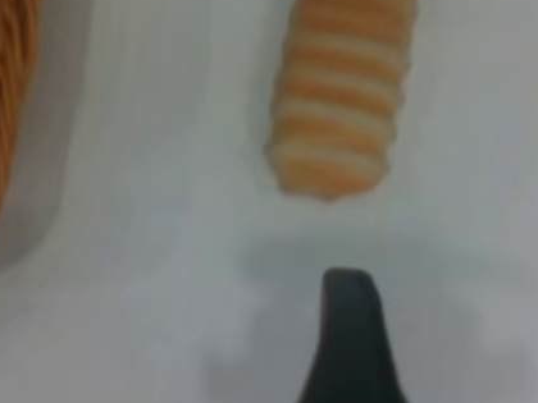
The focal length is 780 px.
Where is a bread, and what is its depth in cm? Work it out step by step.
Pixel: (347, 62)
Endpoints: (282, 49), (408, 71)
Size in the image = sqrt((408 - 282)^2 + (71 - 49)^2) = 128 px
Physical size: about 6.3 cm
Depth = focal length * physical size / size in the image = 780 * 6.3 / 128 = 38.4 cm
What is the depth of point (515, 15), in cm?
42.4
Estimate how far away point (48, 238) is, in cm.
39.0
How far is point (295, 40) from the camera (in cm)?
38.6
